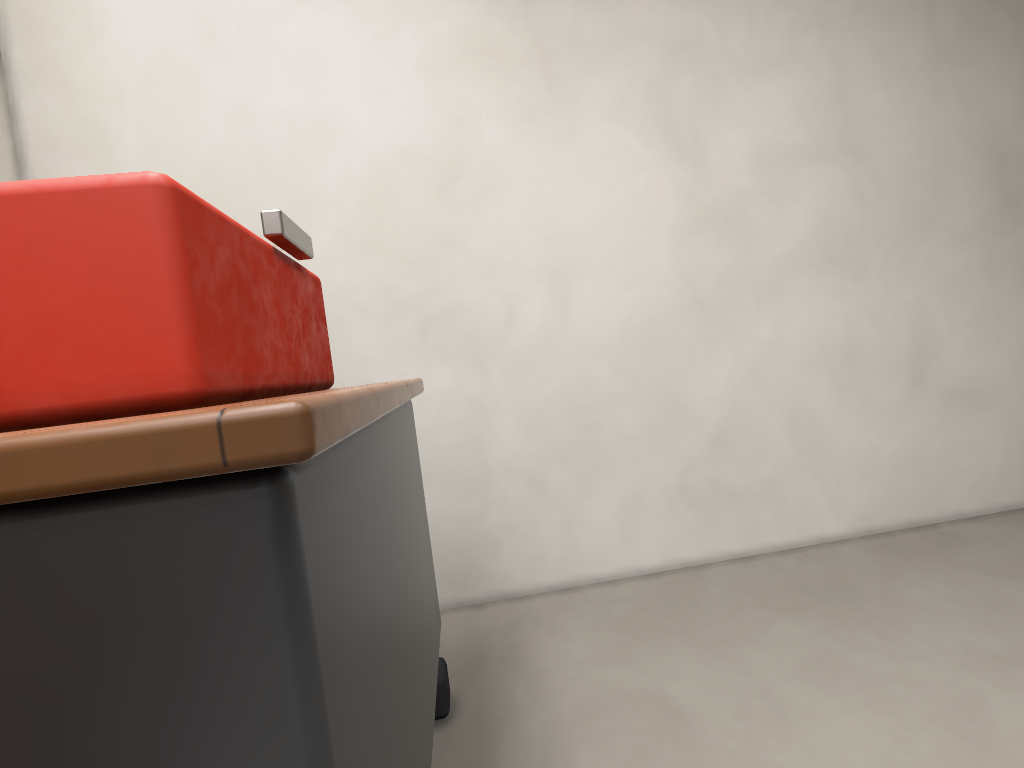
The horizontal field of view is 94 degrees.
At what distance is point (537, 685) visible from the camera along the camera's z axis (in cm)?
123.4

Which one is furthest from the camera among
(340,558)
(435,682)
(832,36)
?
(832,36)

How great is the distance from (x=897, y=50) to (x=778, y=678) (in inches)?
88.02

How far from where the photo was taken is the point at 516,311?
5.539 feet

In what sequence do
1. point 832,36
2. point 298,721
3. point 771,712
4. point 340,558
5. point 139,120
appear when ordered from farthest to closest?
point 832,36, point 139,120, point 771,712, point 340,558, point 298,721

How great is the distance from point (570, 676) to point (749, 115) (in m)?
1.956

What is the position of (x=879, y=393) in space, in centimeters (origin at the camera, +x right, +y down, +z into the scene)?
(141.5, 3.7, 185.1)

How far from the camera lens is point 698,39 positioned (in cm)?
173.5

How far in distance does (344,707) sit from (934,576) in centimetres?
188.0

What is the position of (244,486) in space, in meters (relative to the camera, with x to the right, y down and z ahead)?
(-0.177, 0.068, 0.319)

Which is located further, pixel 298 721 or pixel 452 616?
pixel 452 616

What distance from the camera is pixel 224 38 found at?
156.0 centimetres

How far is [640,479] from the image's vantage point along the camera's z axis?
69.09 inches

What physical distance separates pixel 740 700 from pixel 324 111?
2054mm

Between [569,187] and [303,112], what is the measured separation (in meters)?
0.923

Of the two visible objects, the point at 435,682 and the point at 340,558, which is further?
the point at 435,682

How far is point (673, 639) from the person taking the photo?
1356 millimetres

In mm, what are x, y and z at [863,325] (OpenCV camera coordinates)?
(1342, -223, 1836)

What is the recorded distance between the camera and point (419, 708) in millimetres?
732

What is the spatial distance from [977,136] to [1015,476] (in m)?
1.350

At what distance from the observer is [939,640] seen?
3.989 ft

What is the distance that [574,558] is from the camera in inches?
68.32

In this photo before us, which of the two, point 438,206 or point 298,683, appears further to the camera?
point 438,206
